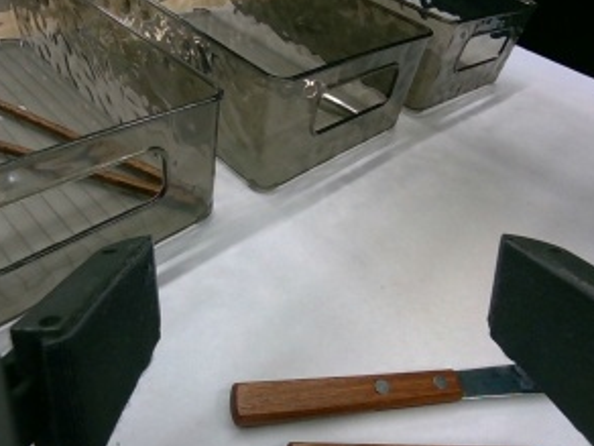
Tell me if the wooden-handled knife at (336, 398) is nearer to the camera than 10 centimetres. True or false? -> false
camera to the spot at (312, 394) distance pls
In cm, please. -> 17.5 centimetres
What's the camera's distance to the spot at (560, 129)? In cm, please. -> 40.7 centimetres
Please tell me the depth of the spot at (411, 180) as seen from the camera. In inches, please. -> 12.2 inches
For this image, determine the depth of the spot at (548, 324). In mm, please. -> 81 millimetres
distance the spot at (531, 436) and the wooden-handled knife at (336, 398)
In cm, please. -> 8.8 centimetres
